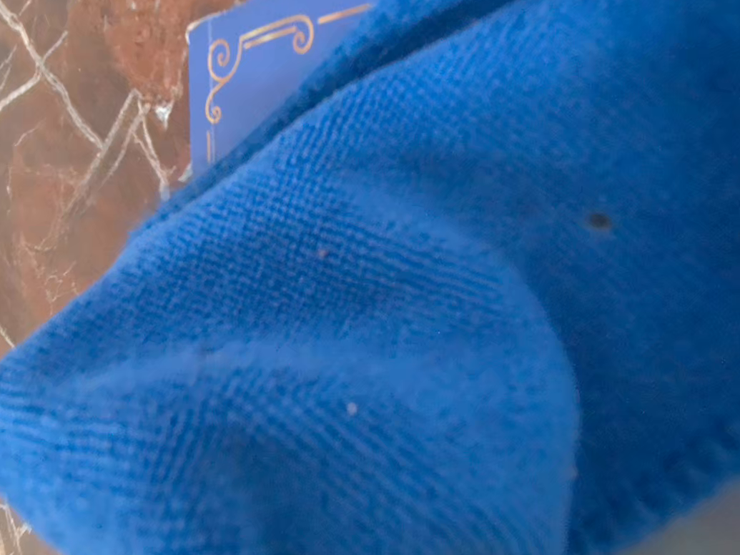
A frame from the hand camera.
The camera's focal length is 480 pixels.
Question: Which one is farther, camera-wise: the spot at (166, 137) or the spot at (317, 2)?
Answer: the spot at (166, 137)

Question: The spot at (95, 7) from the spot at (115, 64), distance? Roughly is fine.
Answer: approx. 2 cm

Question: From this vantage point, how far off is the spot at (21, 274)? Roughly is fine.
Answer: approx. 18 cm

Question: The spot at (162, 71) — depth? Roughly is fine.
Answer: approx. 13 cm

